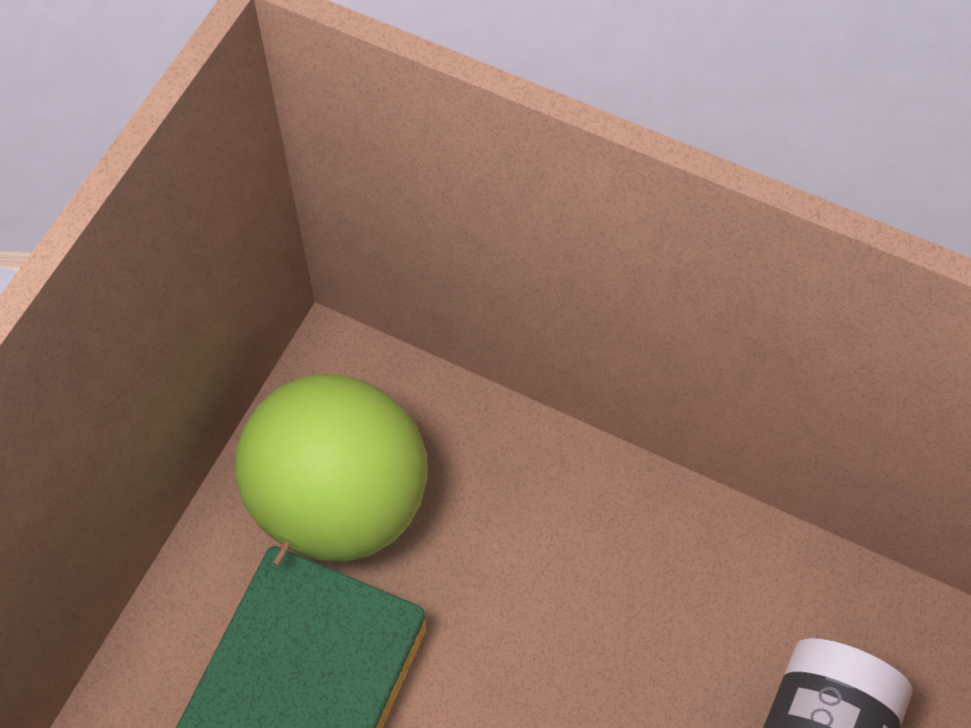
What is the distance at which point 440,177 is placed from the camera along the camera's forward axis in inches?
20.57

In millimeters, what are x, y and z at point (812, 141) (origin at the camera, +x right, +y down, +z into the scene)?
(259, -177, 1116)

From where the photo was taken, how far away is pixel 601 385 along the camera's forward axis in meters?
0.607

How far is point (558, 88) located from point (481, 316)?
1.681 feet

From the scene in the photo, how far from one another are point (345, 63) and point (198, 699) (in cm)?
25.9

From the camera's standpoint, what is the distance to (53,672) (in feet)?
1.843

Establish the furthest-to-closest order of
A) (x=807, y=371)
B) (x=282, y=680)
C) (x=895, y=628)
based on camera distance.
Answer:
(x=895, y=628) > (x=282, y=680) > (x=807, y=371)

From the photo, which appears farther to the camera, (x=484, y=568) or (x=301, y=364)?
(x=301, y=364)

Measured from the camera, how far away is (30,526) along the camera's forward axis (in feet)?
1.602

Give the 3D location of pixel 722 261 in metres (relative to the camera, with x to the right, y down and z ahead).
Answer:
(0.081, -0.035, 0.483)

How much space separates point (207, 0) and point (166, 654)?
0.568 m

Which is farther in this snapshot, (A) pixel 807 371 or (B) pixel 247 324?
(B) pixel 247 324

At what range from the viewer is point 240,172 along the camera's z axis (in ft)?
1.737

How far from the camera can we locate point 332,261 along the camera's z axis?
626 mm

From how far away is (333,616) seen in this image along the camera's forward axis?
1.898 ft

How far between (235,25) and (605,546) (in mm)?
280

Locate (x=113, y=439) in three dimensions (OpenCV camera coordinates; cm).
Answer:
(-13.8, 2.8, 52.2)

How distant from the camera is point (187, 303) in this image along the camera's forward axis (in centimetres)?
53.4

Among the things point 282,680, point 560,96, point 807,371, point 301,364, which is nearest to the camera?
point 560,96

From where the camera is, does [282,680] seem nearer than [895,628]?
Yes

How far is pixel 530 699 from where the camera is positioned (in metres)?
0.591

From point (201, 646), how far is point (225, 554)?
4.2cm

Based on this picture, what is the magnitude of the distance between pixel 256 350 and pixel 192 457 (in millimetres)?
56
